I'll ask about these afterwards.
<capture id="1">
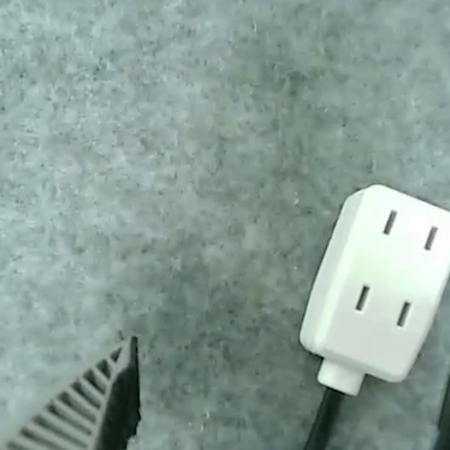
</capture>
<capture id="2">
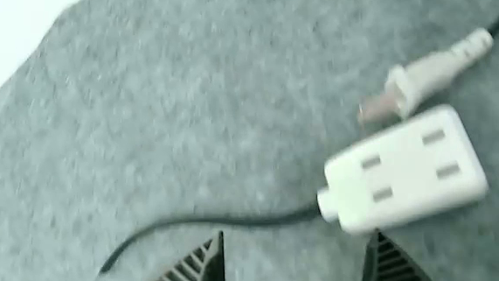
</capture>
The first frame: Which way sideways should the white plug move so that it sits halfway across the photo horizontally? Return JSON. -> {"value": "left"}
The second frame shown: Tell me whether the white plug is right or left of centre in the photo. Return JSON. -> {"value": "right"}
